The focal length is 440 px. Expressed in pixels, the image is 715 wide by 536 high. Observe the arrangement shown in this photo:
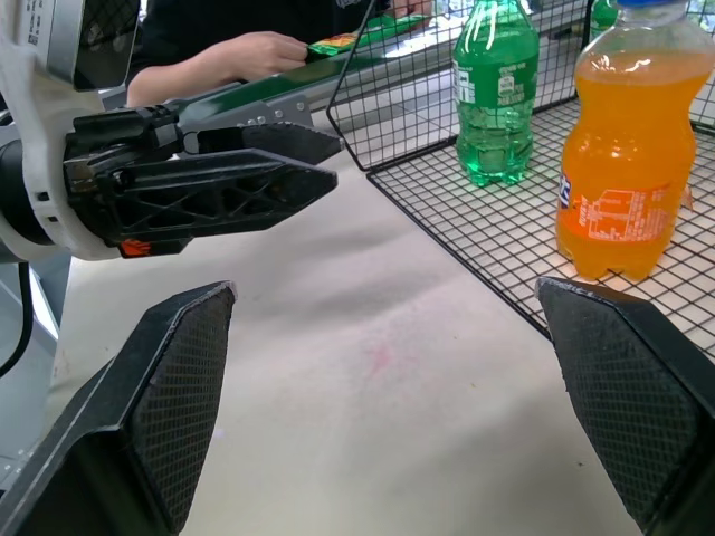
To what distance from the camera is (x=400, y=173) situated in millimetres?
404

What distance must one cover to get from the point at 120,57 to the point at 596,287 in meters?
0.187

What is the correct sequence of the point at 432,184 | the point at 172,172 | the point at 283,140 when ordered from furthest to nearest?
the point at 432,184
the point at 283,140
the point at 172,172

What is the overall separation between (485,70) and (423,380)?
0.220 m

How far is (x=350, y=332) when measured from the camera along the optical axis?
10.19 inches

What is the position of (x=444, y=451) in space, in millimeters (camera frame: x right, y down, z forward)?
(39, 81, 191)

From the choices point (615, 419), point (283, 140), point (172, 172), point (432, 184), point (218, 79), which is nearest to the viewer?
point (615, 419)

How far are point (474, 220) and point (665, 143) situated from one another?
137 mm

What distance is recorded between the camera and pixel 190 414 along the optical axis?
0.073 meters

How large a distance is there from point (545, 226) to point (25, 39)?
29.9cm

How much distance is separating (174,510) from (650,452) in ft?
0.238

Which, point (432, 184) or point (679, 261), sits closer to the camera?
point (679, 261)

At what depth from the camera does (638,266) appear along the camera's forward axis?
24.5 centimetres

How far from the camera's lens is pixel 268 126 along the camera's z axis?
0.217m

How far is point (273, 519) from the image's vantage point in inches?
7.11

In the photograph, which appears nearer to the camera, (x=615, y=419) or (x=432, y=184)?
(x=615, y=419)

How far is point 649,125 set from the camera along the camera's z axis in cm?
20.1

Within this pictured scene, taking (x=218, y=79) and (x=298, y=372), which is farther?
(x=218, y=79)

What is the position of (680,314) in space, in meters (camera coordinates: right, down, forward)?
(0.171, 0.025, 0.228)

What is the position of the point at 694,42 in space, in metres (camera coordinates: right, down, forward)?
(0.150, -0.098, 0.192)

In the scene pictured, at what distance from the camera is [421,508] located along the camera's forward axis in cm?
17.3

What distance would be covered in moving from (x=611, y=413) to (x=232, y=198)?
0.126m

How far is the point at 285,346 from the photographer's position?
0.847 feet
